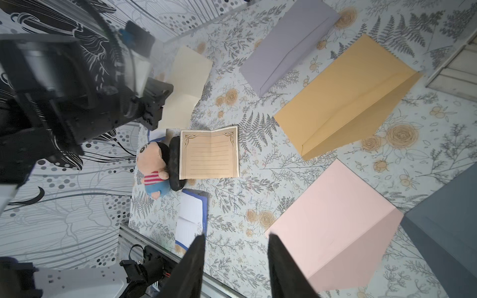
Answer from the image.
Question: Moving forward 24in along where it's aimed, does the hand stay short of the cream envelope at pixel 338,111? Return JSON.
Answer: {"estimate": false}

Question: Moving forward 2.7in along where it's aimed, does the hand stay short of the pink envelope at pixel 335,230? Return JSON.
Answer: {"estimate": true}

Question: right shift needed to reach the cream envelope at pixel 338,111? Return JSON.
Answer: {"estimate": true}

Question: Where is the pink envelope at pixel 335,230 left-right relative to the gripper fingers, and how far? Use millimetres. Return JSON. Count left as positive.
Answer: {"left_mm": -185}

